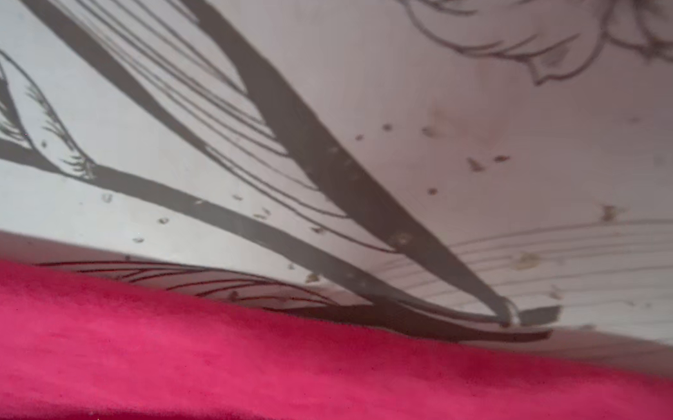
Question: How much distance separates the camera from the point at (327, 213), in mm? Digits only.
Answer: 110

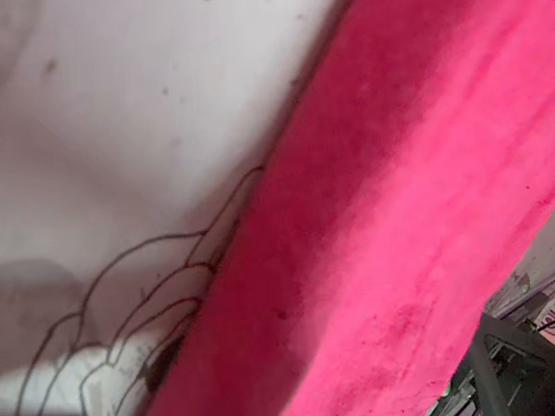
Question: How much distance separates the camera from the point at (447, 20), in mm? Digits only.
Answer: 80

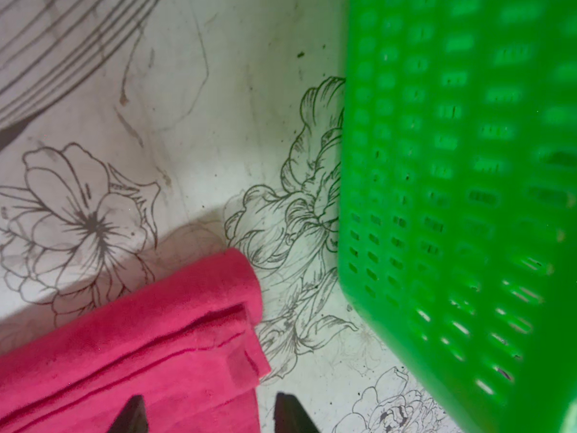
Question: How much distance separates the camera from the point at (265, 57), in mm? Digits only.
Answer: 124

